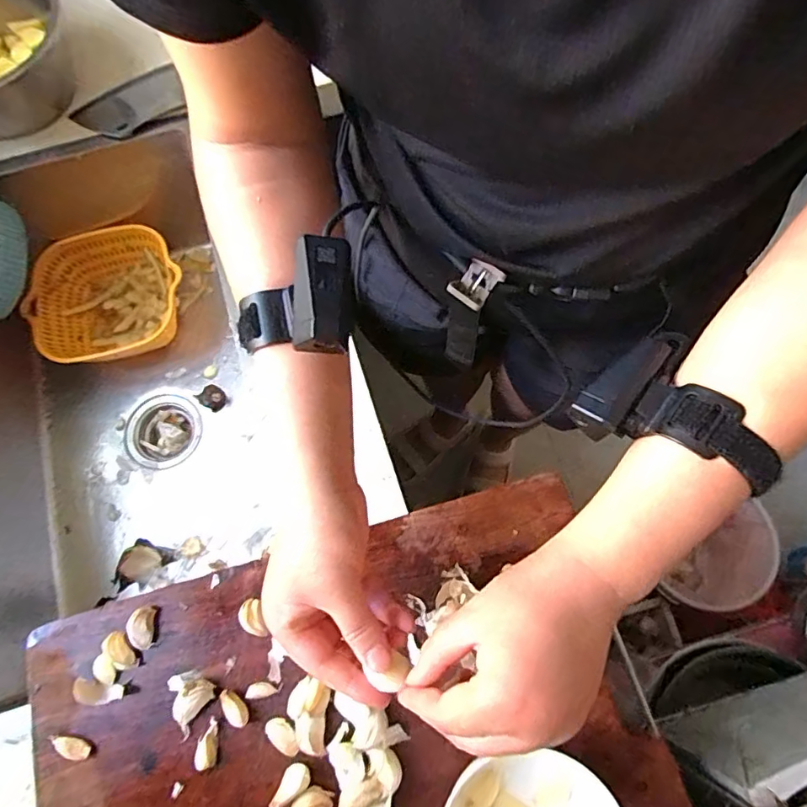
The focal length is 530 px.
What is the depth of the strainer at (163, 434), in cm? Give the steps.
Opposite edges: (164, 391), (163, 469)
Actual size ≈ 11.5 cm
Size in pixels = √((164 − 163)² + (469 − 391)²) = 78 px
Depth = focal length × actual size / size in pixels = 530 × 11.5 / 78 = 78.1 cm
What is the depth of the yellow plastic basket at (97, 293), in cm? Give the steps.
Opposite edges: (19, 306), (178, 306)
Actual size ≈ 23.1 cm
Size in pixels = 178 − 19 = 159 px
Depth = focal length × actual size / size in pixels = 530 × 23.1 / 159 = 77.0 cm
